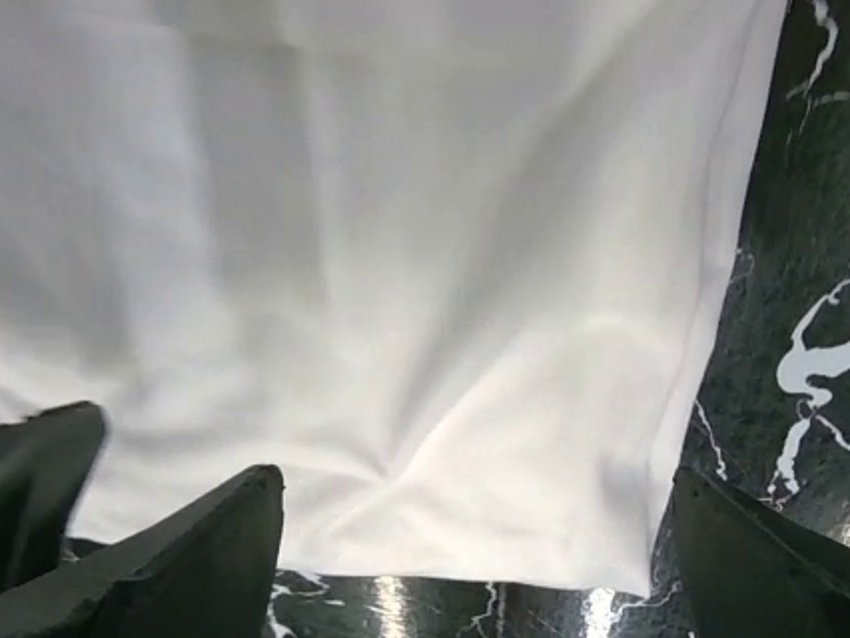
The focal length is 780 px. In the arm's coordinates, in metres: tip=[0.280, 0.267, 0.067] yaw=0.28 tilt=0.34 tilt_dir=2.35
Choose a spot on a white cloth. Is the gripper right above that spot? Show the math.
White cloth: at (352, 192)
Going straight down, the gripper lands at: (506, 367)
Gap right in the picture ≈ -0.034 m
Gap up in the picture ≈ 0.041 m
Picture right, in the arm's axes = (cos(yaw), sin(yaw)) = (cos(0.28), sin(0.28)) = (0.961, 0.276)
Picture up, in the arm's axes = (-sin(yaw), cos(yaw)) = (-0.276, 0.961)
Move = gap right × picture right + gap up × picture up = -0.034 × (0.961, 0.276) + 0.041 × (-0.276, 0.961) = (-0.044, 0.030) m
Target = tip + move = (0.280, 0.267) + (-0.044, 0.030) = (0.236, 0.297) m
Distance to move = √((-0.044)² + 0.030²) = 0.053 m
Lined up (within 0.02 m)? 0.053 ≥ 0.02, so no
